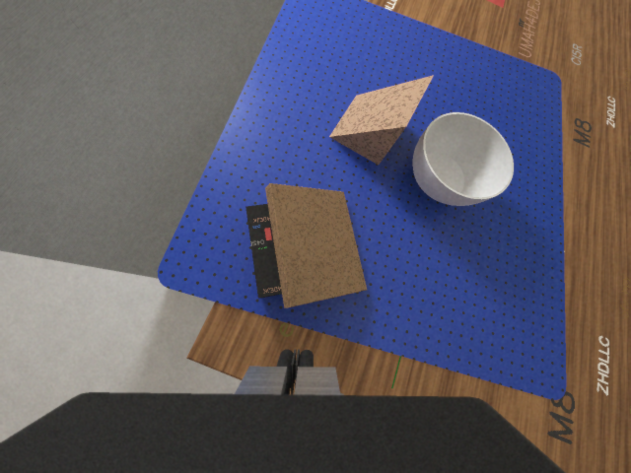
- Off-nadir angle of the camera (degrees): 17
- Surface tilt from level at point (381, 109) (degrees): 45
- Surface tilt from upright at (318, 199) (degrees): 63
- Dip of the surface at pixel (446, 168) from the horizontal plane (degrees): 0
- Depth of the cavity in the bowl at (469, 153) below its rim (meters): 0.04
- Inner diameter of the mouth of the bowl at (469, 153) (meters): 0.09
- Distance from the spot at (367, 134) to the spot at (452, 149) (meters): 0.11
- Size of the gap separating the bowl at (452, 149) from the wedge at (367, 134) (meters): 0.02
